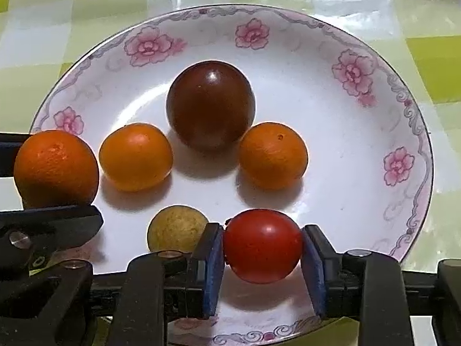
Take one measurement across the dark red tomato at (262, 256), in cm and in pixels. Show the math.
Actual size ≈ 2.5 cm
Endpoints: (262, 209), (262, 283)
Apparent size = 283 - 209 = 74 px
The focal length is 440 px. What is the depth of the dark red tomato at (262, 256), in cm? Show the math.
Depth = focal length × actual size / apparent size = 440 × 2.5 / 74 = 14.9 cm
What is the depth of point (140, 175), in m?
0.188
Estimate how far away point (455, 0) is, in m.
0.296
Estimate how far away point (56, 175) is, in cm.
14.4
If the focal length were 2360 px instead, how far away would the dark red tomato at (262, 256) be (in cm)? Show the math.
Depth = focal length × actual size / apparent size = 2360 × 2.5 / 74 = 79.7 cm
